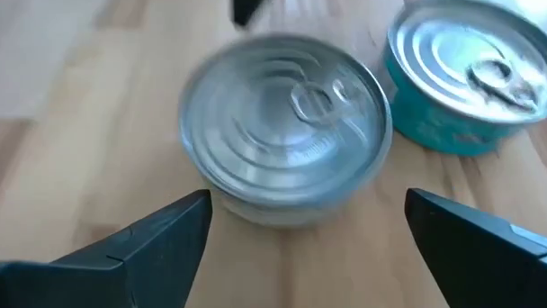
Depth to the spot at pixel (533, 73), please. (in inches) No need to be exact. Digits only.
5
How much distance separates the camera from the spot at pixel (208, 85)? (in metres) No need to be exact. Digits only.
0.12
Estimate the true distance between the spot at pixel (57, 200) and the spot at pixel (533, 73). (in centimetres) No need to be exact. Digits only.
23
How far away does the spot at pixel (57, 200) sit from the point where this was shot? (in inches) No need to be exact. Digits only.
5
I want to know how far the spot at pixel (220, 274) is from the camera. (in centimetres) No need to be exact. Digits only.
12
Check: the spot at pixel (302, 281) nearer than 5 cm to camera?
no
